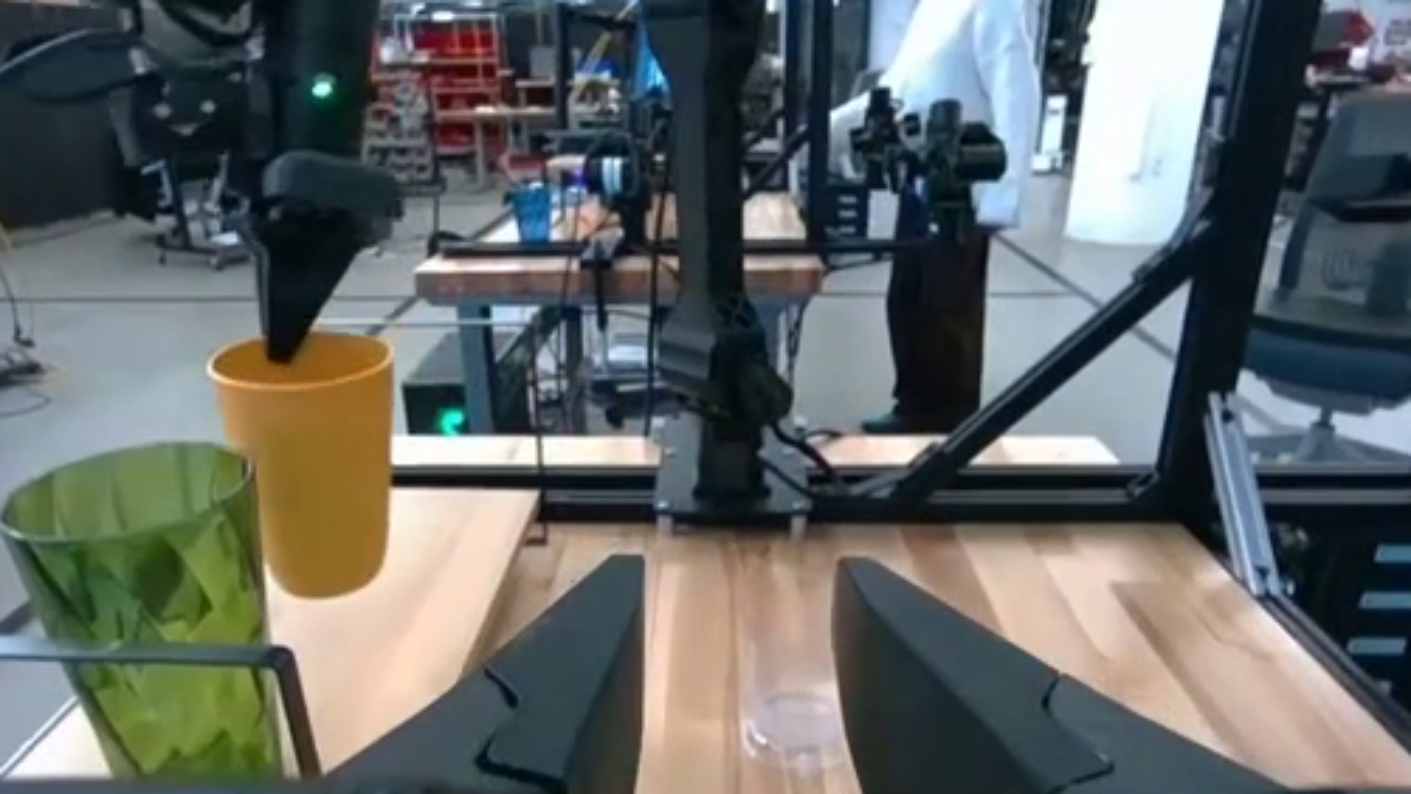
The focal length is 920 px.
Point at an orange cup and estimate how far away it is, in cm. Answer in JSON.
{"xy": [311, 406], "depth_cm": 42.5}
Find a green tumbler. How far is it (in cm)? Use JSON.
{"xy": [111, 587], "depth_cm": 32.5}
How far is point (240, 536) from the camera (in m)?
0.36
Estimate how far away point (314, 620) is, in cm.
54.7
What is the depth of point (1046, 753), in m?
0.06
